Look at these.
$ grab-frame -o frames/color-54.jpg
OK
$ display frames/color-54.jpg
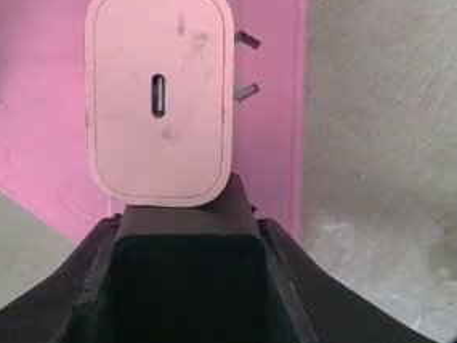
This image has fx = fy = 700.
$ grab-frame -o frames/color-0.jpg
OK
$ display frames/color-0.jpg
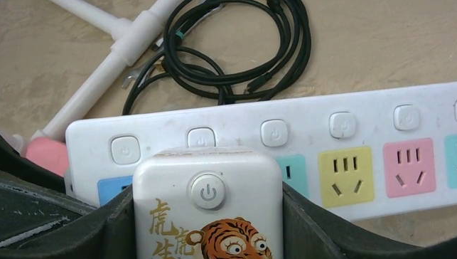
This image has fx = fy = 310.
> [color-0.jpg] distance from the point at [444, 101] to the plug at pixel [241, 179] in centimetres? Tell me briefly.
About 15.4 cm apart.
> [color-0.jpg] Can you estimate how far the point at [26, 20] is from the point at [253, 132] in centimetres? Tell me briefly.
~52.5 cm
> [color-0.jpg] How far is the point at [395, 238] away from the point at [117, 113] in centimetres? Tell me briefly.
They're about 30.8 cm apart.
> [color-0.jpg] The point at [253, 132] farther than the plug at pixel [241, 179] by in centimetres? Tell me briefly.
That's about 6.2 cm.
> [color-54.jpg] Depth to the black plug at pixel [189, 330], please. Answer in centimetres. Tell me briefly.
12.1 cm from the camera.
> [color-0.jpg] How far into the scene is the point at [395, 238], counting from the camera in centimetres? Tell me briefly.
Somewhere near 23.7 cm.
